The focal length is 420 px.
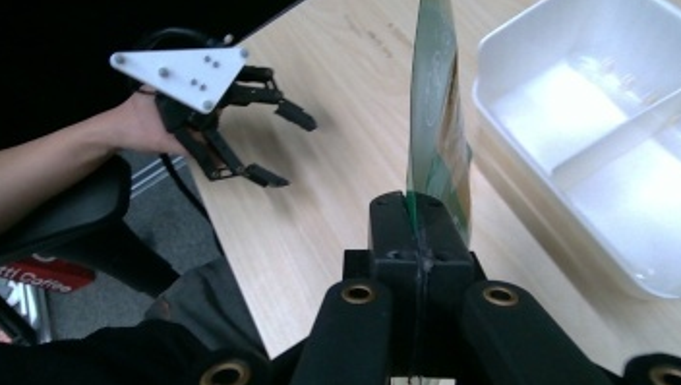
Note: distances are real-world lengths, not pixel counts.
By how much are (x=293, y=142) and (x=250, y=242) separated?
0.12m

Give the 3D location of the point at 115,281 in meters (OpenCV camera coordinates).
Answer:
(-0.664, 0.263, 1.269)

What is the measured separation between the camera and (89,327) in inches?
48.60

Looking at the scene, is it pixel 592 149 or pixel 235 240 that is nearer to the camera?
pixel 592 149

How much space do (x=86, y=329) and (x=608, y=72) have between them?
139.8 centimetres

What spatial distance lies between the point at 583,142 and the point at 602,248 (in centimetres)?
11.8

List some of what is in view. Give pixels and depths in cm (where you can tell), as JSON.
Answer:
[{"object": "tray", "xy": [542, 49], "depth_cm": 37.2}, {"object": "bag", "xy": [436, 126]}]

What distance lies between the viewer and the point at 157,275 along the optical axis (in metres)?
0.60

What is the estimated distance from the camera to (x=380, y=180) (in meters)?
0.41

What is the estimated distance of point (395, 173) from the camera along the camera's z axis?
16.28 inches

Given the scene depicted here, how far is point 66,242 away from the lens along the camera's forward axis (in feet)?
1.59

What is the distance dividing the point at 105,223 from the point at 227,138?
15.8 centimetres

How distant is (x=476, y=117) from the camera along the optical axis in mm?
408

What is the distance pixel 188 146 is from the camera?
375 millimetres

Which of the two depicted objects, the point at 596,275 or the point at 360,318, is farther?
the point at 596,275

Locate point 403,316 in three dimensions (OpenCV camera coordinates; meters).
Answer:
(0.012, 0.023, 0.079)

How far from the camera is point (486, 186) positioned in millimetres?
379

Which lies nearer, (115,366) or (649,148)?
(649,148)
